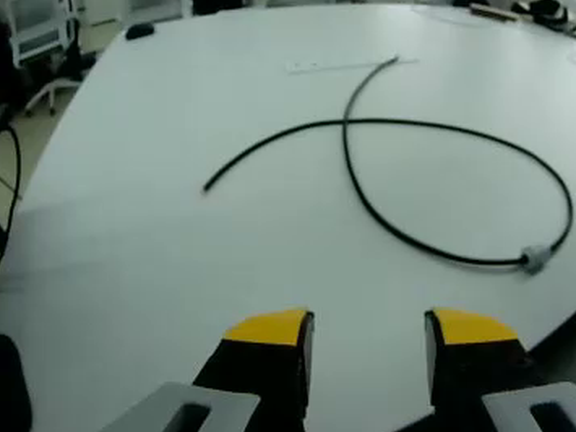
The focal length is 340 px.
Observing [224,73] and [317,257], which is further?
[224,73]

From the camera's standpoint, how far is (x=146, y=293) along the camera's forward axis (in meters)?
0.285

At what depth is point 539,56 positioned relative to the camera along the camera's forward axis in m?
0.710

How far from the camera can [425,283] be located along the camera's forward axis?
27.3 cm

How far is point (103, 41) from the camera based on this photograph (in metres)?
3.433

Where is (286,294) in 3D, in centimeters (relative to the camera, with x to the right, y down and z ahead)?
(-0.3, 6.5, 28.0)

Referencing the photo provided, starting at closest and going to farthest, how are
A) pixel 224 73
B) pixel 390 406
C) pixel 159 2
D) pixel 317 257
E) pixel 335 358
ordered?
pixel 390 406 → pixel 335 358 → pixel 317 257 → pixel 224 73 → pixel 159 2

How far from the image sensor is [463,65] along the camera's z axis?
2.053ft

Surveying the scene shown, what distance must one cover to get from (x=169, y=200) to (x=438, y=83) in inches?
19.86

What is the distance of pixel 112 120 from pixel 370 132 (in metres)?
0.418

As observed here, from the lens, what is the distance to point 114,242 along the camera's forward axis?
0.326m

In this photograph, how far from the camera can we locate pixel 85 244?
1.065 feet

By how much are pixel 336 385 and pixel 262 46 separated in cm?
71.5

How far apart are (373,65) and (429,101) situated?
0.171 metres

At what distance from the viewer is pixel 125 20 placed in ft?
6.217

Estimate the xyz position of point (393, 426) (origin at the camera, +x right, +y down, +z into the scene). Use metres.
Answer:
(0.060, 0.147, 0.195)

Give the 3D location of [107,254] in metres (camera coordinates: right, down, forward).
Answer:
(-0.185, 0.045, 0.316)

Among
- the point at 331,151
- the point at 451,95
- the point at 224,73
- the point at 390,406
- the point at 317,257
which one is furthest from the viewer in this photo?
the point at 224,73

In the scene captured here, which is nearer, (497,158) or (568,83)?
(497,158)

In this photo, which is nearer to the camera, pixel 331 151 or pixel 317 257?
pixel 317 257

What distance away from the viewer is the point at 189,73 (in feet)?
2.039

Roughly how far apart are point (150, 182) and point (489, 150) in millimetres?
441

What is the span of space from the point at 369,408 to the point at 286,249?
0.157 meters
